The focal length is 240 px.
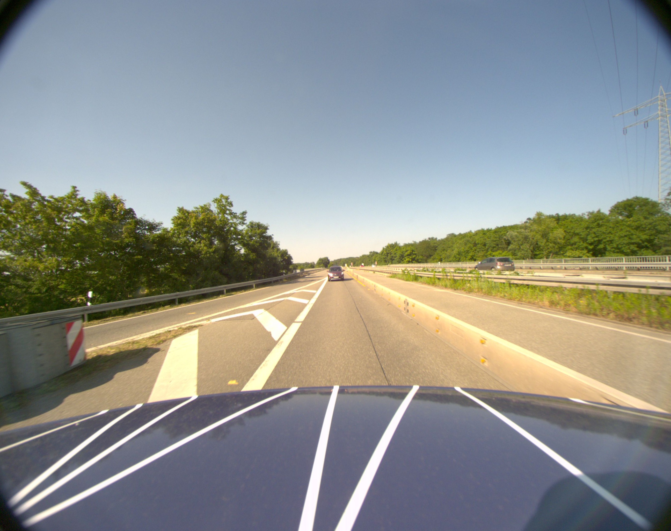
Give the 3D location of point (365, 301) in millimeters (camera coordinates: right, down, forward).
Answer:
(1351, 1574, 11283)

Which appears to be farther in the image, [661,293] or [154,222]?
[154,222]

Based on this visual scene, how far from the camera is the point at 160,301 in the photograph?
1262 centimetres

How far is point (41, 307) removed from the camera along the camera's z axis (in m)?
10.2

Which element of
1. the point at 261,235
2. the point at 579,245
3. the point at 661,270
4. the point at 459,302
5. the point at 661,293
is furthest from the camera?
the point at 579,245

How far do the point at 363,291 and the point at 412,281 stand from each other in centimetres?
703

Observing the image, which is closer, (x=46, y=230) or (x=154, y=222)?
(x=46, y=230)

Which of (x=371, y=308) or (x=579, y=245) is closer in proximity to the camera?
(x=371, y=308)

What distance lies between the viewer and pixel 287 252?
45.7m

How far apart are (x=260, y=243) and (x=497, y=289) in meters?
25.9

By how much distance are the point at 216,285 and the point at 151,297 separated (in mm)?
5453

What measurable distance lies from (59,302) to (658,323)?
20465 millimetres

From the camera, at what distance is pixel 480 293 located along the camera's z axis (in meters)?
10.8

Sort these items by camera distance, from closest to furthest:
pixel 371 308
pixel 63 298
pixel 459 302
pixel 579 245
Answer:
1. pixel 371 308
2. pixel 459 302
3. pixel 63 298
4. pixel 579 245

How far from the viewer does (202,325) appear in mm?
7608

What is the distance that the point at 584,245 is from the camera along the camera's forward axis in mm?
47720

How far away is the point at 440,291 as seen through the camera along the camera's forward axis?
46.1 feet

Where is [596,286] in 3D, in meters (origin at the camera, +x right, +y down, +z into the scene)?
(8.16, 0.59, 7.41)

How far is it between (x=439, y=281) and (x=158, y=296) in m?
18.3

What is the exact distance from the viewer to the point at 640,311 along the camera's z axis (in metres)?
5.85

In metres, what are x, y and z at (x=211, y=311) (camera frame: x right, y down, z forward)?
(-5.61, 1.95, 10.58)

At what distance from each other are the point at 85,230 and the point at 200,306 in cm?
715

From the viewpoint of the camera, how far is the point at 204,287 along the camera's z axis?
59.2ft
